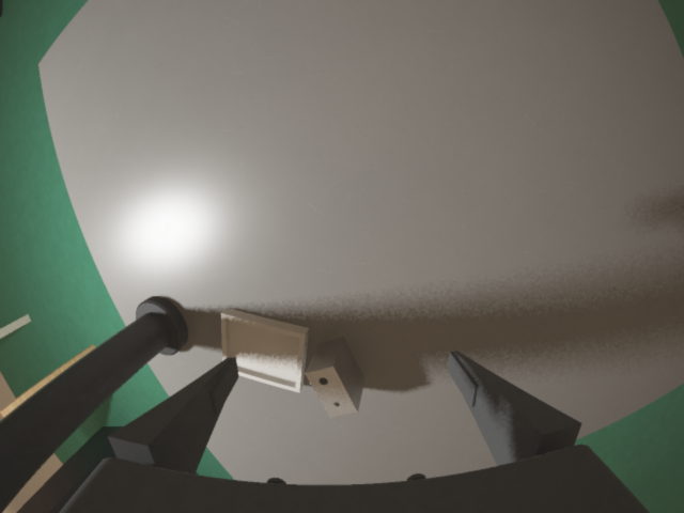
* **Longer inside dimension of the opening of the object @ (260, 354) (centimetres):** 9.9
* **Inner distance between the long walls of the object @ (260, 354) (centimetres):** 7.9
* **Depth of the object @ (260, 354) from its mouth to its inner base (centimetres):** 1.1
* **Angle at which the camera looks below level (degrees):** 70
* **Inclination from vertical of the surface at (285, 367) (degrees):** 90
